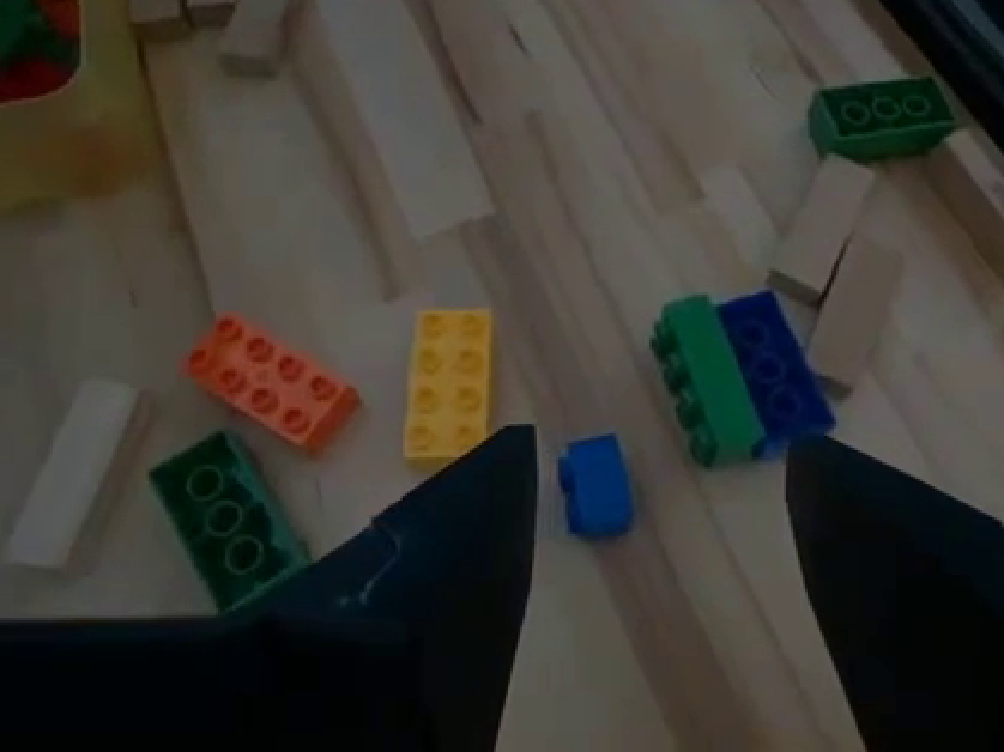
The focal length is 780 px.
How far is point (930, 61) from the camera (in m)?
0.42
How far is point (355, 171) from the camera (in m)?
0.38
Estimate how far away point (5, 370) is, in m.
0.33
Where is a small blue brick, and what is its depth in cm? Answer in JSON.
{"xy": [595, 484], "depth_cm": 28.4}
